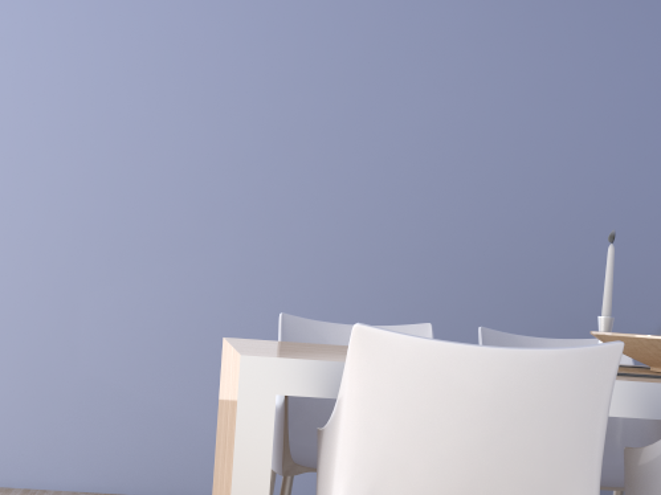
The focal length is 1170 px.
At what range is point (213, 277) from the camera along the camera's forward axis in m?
4.77

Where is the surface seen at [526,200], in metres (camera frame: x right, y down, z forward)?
(0.81, -0.19, 4.95)

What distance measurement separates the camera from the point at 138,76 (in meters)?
4.77

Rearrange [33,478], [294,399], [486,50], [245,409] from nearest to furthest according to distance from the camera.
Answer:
1. [245,409]
2. [294,399]
3. [33,478]
4. [486,50]

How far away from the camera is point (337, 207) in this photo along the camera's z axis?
4849 mm

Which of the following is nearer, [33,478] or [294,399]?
[294,399]

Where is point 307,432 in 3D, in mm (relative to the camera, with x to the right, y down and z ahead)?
(-63, 519, 3275)

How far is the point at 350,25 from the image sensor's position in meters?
4.89

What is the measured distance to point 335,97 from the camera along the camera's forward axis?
16.0 feet

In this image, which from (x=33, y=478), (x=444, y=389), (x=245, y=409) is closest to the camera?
(x=444, y=389)

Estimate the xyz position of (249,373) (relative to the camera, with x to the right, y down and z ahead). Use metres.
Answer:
(-0.14, 0.23, 2.08)

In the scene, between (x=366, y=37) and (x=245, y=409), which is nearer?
(x=245, y=409)

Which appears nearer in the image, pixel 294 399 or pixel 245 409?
pixel 245 409

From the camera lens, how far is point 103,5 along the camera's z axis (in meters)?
4.77

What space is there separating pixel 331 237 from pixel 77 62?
1.25 metres

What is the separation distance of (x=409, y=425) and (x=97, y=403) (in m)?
3.06

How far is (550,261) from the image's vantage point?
16.2 feet

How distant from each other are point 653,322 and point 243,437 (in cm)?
328

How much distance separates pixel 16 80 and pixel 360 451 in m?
3.28

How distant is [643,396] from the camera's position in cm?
216

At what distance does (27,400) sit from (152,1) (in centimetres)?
169

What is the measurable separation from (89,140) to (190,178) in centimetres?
43

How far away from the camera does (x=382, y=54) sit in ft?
16.1
